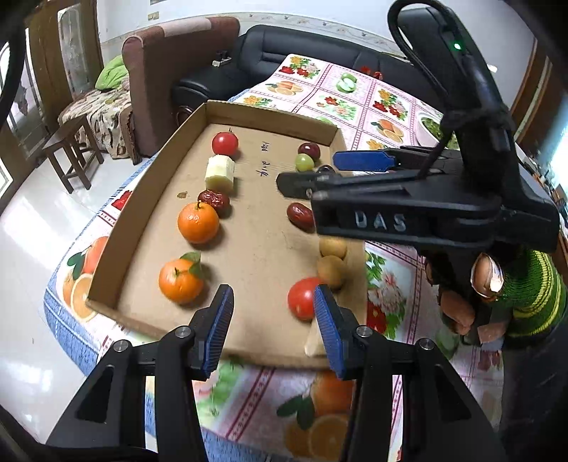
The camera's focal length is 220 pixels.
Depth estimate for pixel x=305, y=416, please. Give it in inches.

approx. 5 in

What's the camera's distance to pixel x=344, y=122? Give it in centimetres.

approx. 36 cm

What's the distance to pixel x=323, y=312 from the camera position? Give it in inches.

approx. 4 in

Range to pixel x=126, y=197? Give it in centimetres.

approx. 21 cm

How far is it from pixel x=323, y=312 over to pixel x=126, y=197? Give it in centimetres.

approx. 24 cm

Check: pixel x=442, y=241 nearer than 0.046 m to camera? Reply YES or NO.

NO

